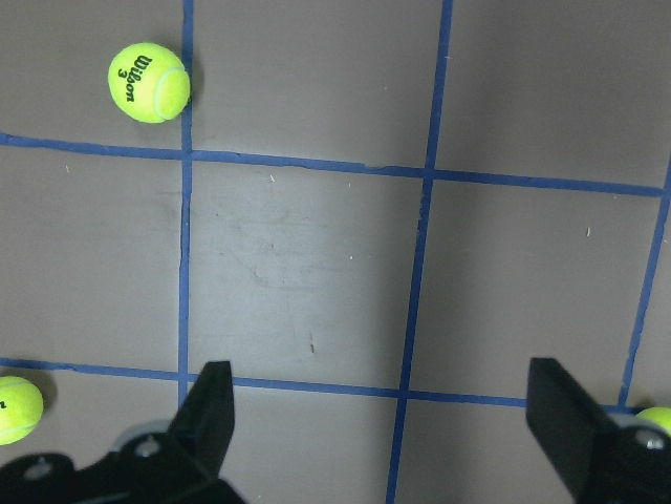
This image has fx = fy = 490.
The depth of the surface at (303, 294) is 51.0 centimetres.
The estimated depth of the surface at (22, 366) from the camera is 52.7 centimetres.
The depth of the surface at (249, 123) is 47.5 centimetres.
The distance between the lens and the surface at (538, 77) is 46.6 centimetres.
